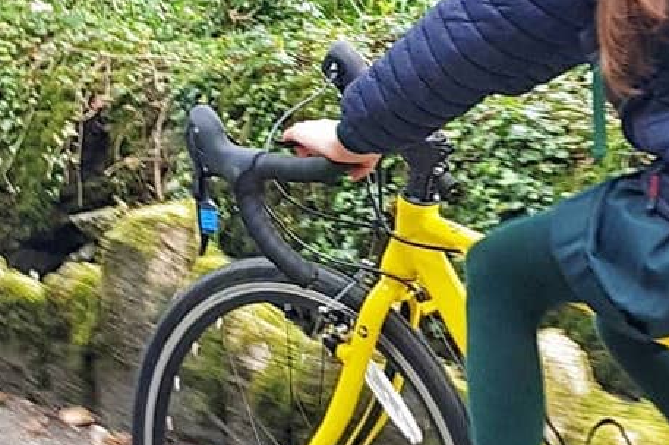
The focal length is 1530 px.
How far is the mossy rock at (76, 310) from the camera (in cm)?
509.4
